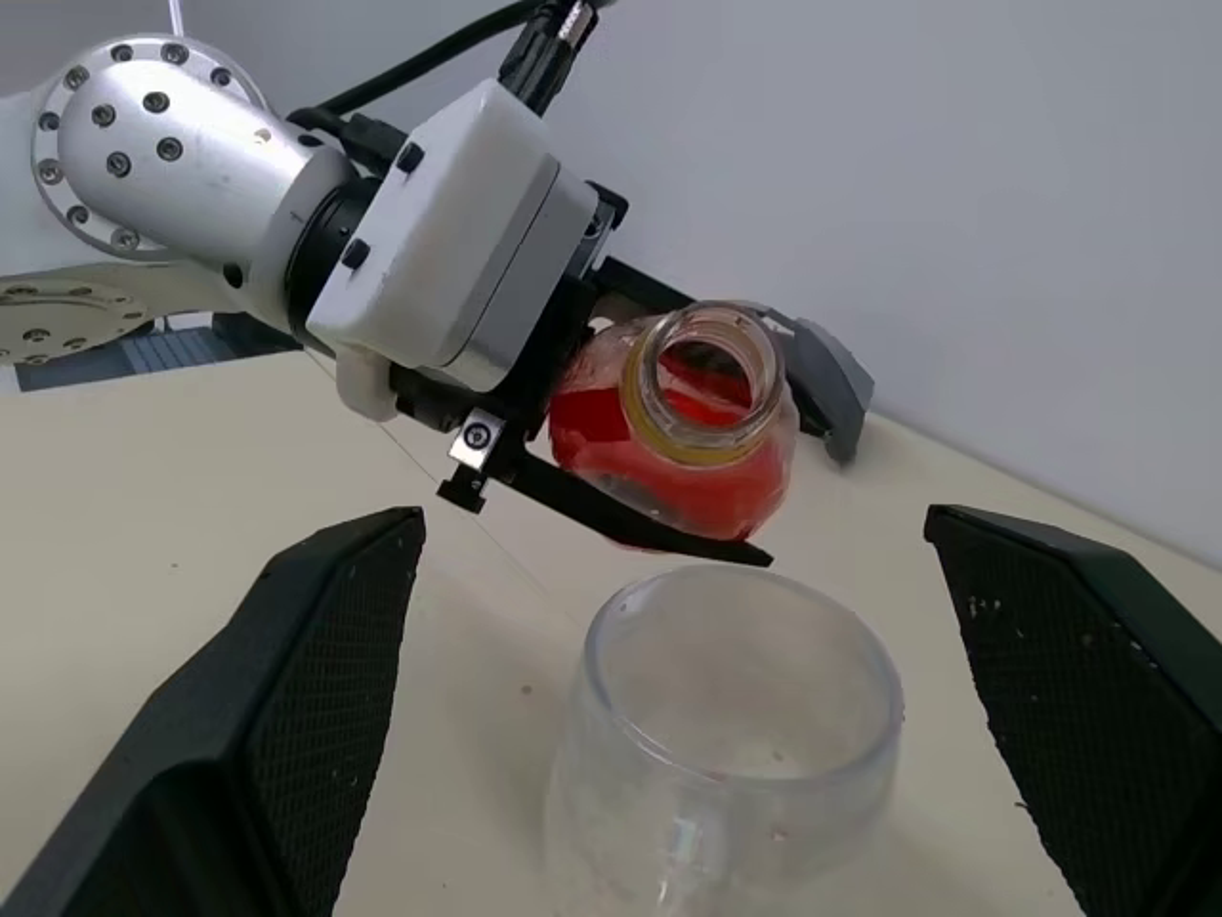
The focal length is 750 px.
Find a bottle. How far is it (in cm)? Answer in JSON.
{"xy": [673, 415], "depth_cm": 14.6}
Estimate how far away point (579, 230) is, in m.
0.134
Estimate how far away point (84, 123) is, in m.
0.165
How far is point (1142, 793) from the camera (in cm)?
6.3
